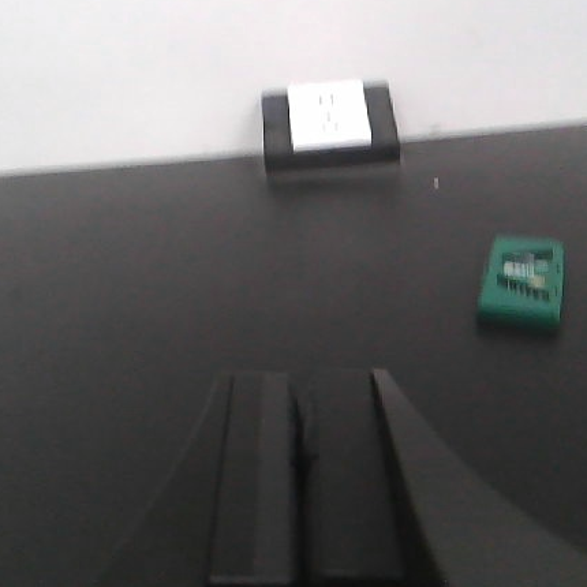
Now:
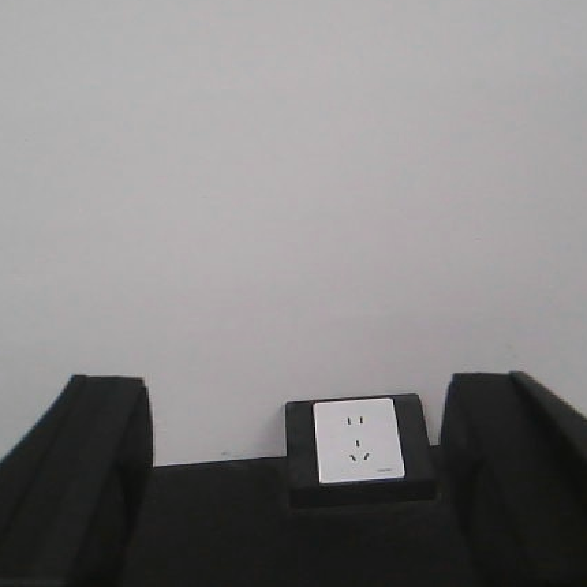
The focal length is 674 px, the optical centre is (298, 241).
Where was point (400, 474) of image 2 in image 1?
[367, 142]
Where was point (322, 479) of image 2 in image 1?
[296, 148]
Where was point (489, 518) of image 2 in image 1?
on the gripper
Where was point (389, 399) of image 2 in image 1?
[359, 79]
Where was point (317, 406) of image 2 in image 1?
[290, 88]
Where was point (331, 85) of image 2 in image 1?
out of view
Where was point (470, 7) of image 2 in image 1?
out of view
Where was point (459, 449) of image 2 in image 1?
on the gripper
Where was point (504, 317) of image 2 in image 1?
[468, 0]
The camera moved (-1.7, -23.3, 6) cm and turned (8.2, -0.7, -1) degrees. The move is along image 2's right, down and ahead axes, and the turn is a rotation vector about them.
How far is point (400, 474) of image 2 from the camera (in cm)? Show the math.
Same point in image 1: (367, 142)
Lens distortion: small
With the camera's turn undone = (367, 142) rotated by (-8.2, 0.7, 1) degrees = (375, 240)
Disparity in y = 240 - 474 = -234 px
Pixels from centre = 240 - 241 = -1 px
Depth = (focal length * move down - pixels from centre * move ahead) / disparity = (674 * (-23.3) - (-1) * 6) / (-234) = (-15704.2 - (-6)) / (-234) = -15698.2 / (-234) = 67.1 cm
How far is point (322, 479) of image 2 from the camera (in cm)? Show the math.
Same point in image 1: (296, 148)
Lens distortion: small
With the camera's turn undone = (296, 148) rotated by (-8.2, 0.7, 1) degrees = (305, 245)
Disparity in y = 245 - 479 = -234 px
Pixels from centre = 245 - 241 = 4 px
Depth = (focal length * move down - pixels from centre * move ahead) / disparity = (674 * (-23.3) - 4 * 6) / (-234) = (-15704.2 - 24) / (-234) = -15728.2 / (-234) = 67.2 cm
